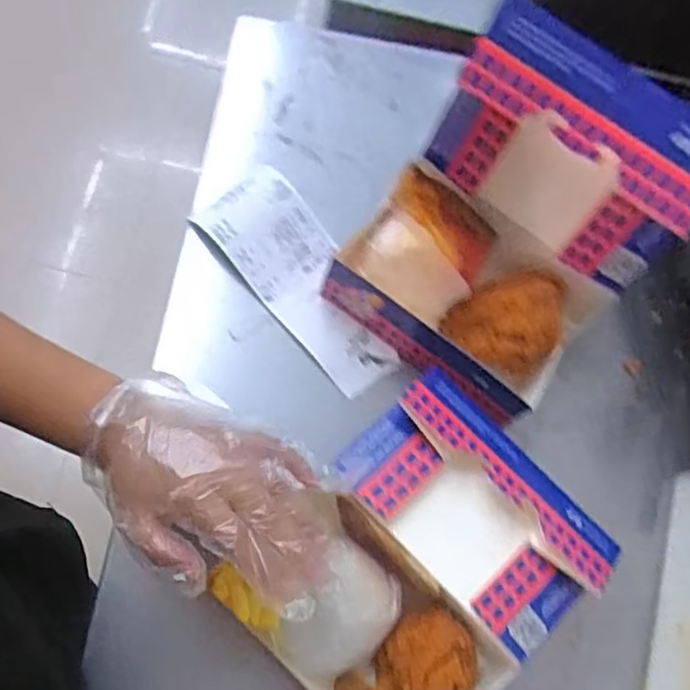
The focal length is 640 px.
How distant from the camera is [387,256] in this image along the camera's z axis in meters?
0.503

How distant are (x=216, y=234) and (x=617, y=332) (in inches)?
12.67

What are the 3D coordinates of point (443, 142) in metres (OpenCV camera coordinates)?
(0.061, -0.132, 0.512)

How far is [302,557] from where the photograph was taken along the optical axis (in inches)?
13.12

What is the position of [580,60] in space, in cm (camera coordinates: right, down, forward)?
(13.2, -15.9, 46.2)

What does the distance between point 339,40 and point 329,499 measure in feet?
1.399

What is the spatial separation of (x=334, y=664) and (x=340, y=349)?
237 millimetres

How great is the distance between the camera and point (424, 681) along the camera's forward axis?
1.267 ft

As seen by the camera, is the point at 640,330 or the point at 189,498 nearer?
the point at 189,498

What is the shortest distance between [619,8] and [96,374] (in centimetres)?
53.0

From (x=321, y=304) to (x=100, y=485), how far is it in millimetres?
231

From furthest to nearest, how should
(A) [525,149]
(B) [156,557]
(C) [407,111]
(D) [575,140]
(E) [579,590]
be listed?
(C) [407,111]
(A) [525,149]
(D) [575,140]
(E) [579,590]
(B) [156,557]

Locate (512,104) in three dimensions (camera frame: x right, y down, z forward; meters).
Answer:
(0.096, -0.139, 0.466)

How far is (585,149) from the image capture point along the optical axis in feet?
1.527

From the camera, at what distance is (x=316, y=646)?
1.246ft

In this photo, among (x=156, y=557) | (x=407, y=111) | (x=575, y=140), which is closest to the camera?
(x=156, y=557)

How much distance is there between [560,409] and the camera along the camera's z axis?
1.751 ft

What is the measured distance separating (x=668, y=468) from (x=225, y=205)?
0.395 meters

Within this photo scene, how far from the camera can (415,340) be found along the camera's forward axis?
0.503m

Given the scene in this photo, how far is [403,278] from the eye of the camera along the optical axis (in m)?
0.502

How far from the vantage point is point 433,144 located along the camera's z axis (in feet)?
1.701

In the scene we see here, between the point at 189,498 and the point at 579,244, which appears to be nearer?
the point at 189,498

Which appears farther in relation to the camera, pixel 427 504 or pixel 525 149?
pixel 525 149
